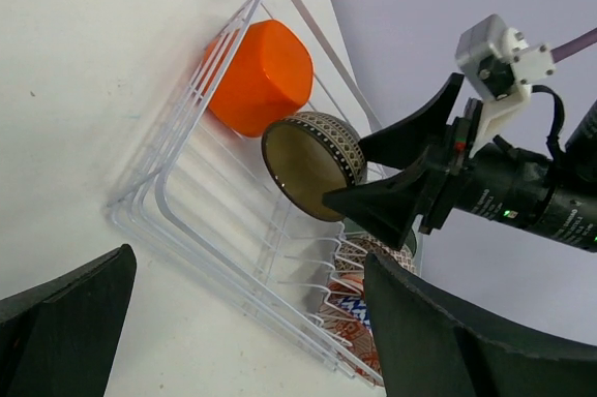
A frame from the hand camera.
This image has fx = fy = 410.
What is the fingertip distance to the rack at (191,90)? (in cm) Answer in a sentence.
The gap between the jaw tips and the rack at (191,90) is about 33.5 cm.

